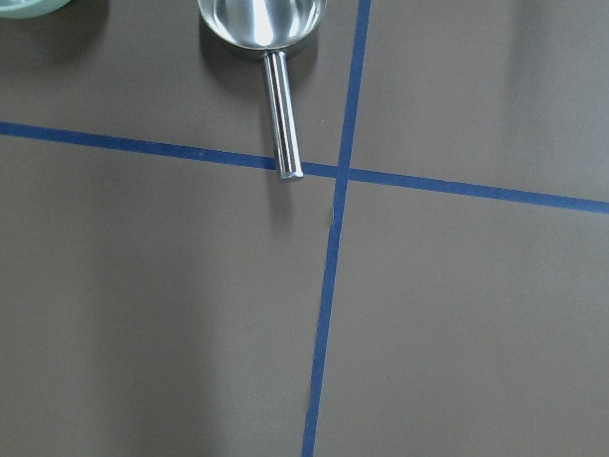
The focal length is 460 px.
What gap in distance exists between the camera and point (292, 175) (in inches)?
12.69

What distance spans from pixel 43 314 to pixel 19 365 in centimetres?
4.5

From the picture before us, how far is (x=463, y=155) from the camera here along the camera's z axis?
0.395m

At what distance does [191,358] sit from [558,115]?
378mm

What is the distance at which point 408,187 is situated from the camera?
39.2cm

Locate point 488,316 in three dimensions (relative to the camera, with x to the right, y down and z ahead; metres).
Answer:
(0.160, 0.077, 0.401)

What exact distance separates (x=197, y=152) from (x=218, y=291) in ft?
0.379

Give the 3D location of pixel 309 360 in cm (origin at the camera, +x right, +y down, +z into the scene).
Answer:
(0.4, 11.1, 38.9)

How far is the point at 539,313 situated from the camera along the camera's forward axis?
40.5 cm

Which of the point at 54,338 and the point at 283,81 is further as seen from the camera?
the point at 54,338

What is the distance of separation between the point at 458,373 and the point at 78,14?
1.422 ft

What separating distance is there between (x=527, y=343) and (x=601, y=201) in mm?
143

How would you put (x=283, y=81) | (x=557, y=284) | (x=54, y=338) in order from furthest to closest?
(x=557, y=284)
(x=54, y=338)
(x=283, y=81)

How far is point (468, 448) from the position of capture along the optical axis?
15.88 inches

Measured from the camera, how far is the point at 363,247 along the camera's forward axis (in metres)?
0.390

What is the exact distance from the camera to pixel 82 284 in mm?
371

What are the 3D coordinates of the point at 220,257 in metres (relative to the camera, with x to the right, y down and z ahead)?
(-0.070, 0.024, 0.380)

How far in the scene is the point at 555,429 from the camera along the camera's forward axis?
1.344 feet

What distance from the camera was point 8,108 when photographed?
0.362 m

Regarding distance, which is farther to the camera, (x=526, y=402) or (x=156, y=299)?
(x=526, y=402)

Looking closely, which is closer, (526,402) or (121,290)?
(121,290)

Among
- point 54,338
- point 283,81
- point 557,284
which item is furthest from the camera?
point 557,284

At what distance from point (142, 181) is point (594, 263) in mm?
398
